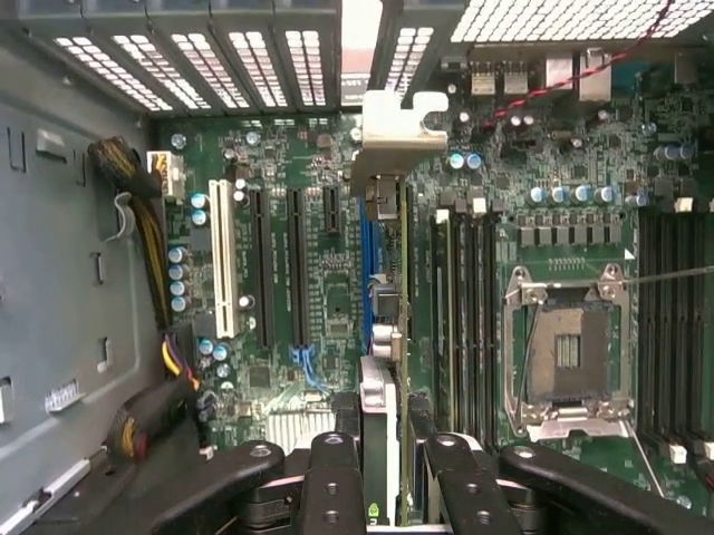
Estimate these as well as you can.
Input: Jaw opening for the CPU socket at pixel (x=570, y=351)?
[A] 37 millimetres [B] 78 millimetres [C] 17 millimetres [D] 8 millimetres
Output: [B] 78 millimetres
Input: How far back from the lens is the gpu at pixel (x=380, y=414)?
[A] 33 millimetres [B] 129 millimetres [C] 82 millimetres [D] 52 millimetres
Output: [B] 129 millimetres
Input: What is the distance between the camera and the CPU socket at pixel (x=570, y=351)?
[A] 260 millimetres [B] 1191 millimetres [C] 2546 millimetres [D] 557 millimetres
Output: [A] 260 millimetres
